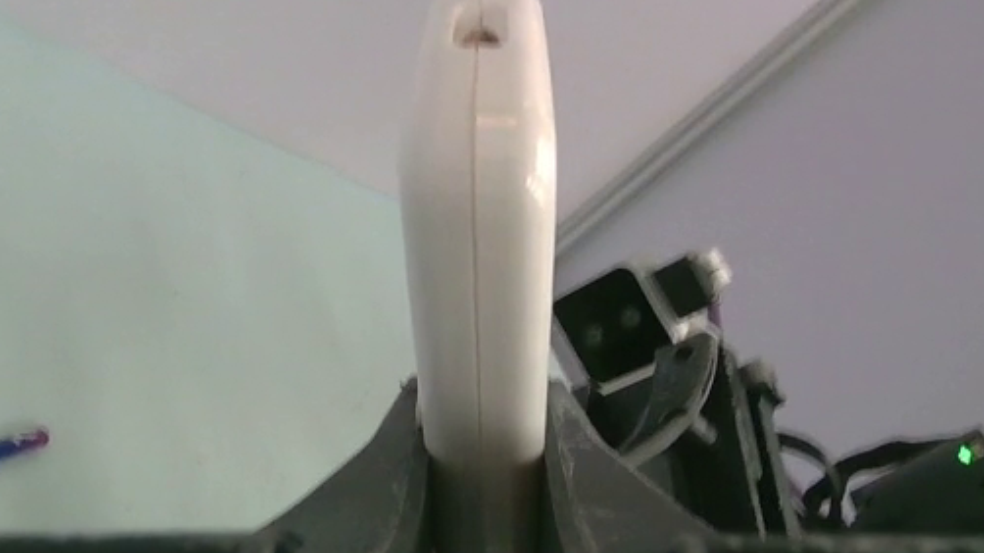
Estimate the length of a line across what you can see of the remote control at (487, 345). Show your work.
Real span ~ 1.7 cm
Endpoints: (414, 345), (549, 345)
Span in the image = 549 - 414 = 135 px
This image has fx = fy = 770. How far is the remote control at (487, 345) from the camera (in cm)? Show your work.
Depth = focal length * real span / span in the image = 770 * 1.7 / 135 = 9.7 cm
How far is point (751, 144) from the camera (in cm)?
92.8
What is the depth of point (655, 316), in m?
0.294
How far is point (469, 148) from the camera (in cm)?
8.3
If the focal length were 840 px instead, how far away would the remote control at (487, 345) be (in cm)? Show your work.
Depth = focal length * real span / span in the image = 840 * 1.7 / 135 = 10.6 cm
